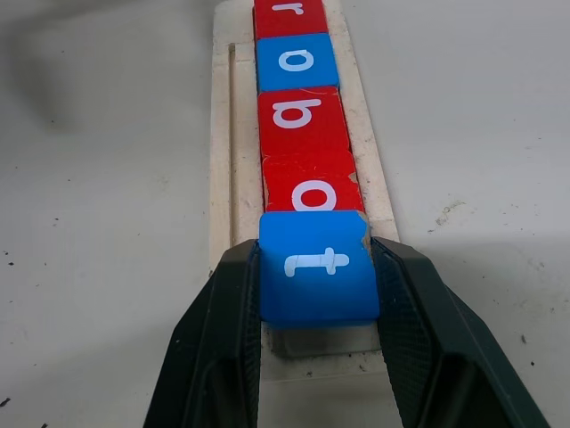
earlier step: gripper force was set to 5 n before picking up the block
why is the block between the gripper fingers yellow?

it's not yellow, the block between the fingers is blue.

Need depth of point (269,288) from the camera. (Unit: mm) Just the number.

88

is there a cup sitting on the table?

no, there's no cup in view.

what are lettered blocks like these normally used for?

spelling out words

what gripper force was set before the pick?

5 n

